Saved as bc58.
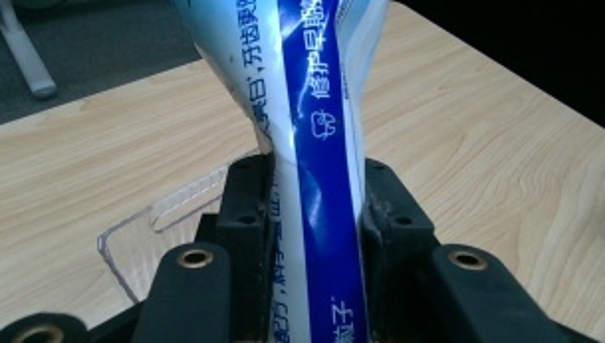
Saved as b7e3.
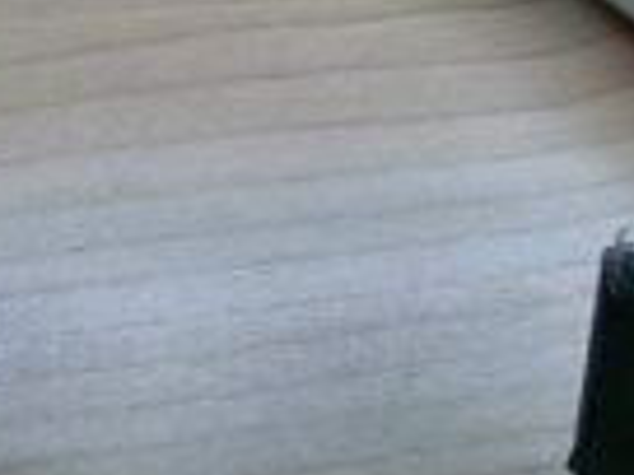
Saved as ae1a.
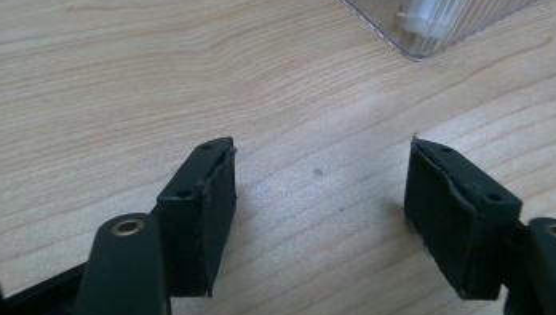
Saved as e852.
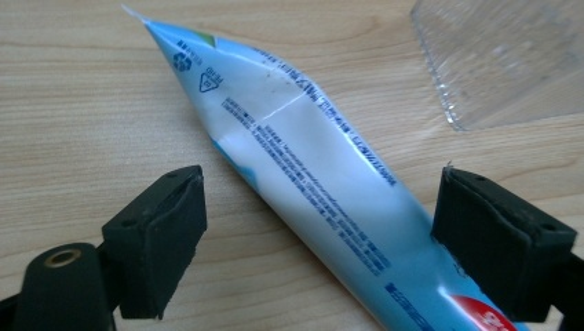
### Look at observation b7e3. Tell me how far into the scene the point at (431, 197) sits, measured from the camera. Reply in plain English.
Somewhere near 5.5 inches.

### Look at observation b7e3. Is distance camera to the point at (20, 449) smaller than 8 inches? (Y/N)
Y

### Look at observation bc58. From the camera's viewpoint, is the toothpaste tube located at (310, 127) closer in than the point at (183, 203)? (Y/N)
Y

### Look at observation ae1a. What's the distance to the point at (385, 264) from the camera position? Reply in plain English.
About 4.0 inches.

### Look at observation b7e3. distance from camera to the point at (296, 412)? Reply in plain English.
I'd say 4.8 inches.

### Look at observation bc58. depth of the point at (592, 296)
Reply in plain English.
Depth: 14.2 inches.

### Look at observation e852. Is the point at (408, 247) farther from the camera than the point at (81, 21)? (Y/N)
N

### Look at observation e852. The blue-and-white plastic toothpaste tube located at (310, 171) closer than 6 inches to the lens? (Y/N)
Y

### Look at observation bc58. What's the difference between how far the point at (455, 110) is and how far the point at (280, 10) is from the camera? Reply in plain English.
15.7 inches.

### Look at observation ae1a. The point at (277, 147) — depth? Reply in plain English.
It's 4.7 inches away.

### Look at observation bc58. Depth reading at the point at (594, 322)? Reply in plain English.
That's 13.6 inches.

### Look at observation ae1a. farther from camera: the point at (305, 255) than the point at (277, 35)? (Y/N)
N

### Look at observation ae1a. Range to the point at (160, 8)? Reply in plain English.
Looks like 6.1 inches.

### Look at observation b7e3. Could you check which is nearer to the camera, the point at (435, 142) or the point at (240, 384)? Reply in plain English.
The point at (240, 384), I think.

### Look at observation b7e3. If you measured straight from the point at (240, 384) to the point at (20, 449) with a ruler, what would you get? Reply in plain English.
The distance is about 1.1 inches.

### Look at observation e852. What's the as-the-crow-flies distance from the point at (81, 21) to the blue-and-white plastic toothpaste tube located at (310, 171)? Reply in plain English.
Estimated: 5.4 inches.

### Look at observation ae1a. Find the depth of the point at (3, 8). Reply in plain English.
Its depth is about 6.1 inches.

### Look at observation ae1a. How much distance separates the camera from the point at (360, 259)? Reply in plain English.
Its depth is about 4.0 inches.

